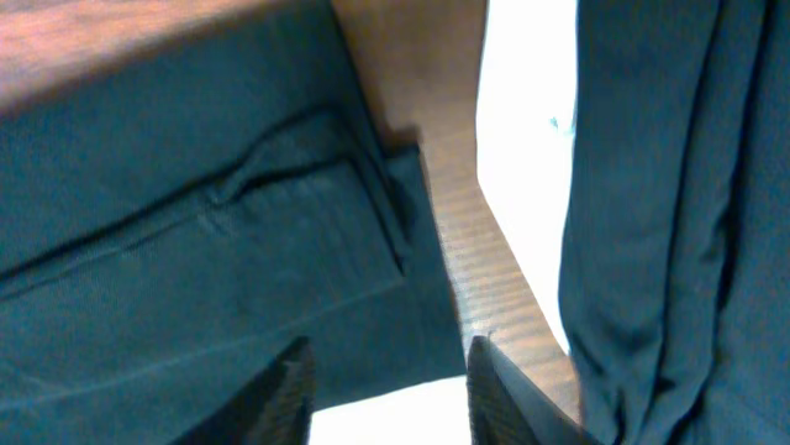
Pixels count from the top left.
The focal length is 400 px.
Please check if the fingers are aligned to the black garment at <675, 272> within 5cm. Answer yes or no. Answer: No
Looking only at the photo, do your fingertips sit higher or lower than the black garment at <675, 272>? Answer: Lower
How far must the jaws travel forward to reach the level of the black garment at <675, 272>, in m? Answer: 0.066m
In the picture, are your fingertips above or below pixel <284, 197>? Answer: Below
